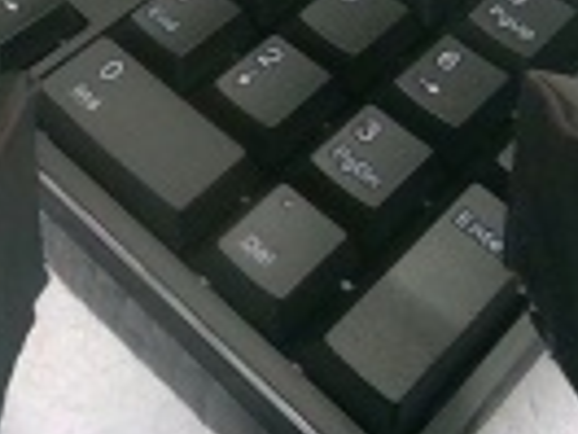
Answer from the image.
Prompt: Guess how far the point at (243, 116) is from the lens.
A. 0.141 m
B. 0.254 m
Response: A

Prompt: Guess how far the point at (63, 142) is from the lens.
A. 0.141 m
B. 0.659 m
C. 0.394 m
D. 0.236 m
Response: A

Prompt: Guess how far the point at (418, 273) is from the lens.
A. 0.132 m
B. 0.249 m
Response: A

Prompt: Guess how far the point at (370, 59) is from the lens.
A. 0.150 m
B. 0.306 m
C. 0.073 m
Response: A

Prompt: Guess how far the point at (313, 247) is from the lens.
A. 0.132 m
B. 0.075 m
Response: A

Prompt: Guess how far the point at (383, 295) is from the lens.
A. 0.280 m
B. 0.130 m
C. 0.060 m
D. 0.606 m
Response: B

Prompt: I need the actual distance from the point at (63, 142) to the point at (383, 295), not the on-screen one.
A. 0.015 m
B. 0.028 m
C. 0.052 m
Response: C

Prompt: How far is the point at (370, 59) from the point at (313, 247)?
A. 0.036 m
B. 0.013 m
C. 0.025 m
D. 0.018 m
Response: A

